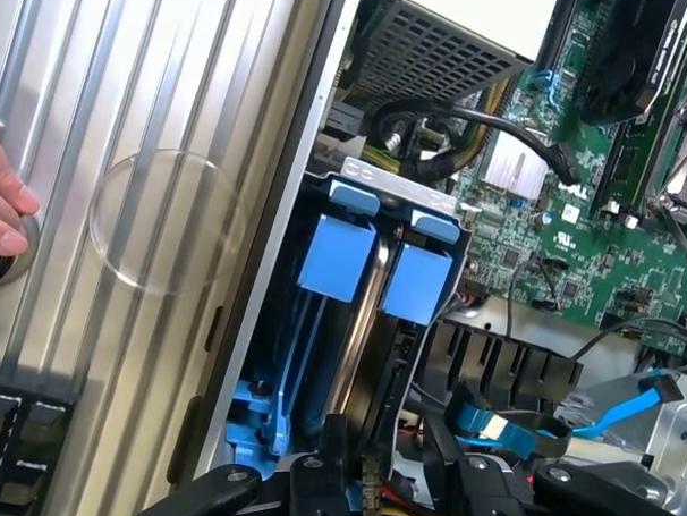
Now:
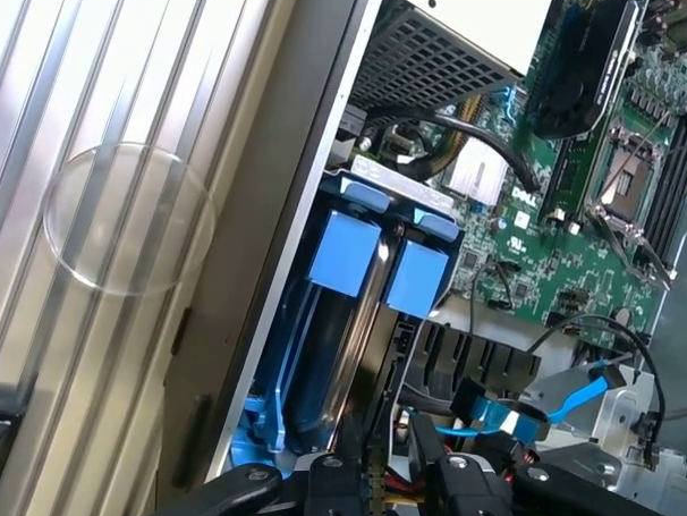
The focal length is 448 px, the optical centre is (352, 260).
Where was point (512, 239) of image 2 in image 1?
[560, 235]
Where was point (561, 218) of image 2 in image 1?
[615, 211]
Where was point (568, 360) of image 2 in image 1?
[628, 365]
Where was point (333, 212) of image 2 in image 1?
[322, 216]
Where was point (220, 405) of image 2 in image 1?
[205, 408]
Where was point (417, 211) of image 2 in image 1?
[415, 212]
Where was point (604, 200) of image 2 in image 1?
[671, 189]
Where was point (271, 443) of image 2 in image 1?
[271, 445]
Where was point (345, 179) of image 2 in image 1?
[335, 182]
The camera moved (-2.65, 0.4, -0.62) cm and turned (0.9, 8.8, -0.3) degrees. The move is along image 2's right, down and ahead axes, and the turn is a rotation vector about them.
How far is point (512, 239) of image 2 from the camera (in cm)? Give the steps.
Match in image 1: (560, 235)
Lens distortion: small
Without the rotation = (560, 235) rotated by (-0.9, -8.8, 0.3) degrees = (481, 244)
Parallax in x = 481 - 512 = -31 px
Pixels from centre = 481 - 352 = 129 px
Depth = (focal length · move right - pixels from centre · move ahead) / parallax = (448 · (-2.65) - 129 · (-0.62)) / (-31) = (-1187.2 - (-79.98)) / (-31) = -1107.22 / (-31) = 35.7 cm
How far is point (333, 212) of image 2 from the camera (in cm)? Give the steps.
Match in image 1: (322, 216)
Lens distortion: small
Without the rotation = (322, 216) rotated by (-0.9, -8.8, 0.3) degrees = (252, 222)
Parallax in x = 252 - 333 = -81 px
Pixels from centre = 252 - 352 = -100 px
Depth = (focal length · move right - pixels from centre · move ahead) / parallax = (448 · (-2.65) - (-100) · (-0.62)) / (-81) = (-1187.2 - 62) / (-81) = -1249.2 / (-81) = 15.4 cm
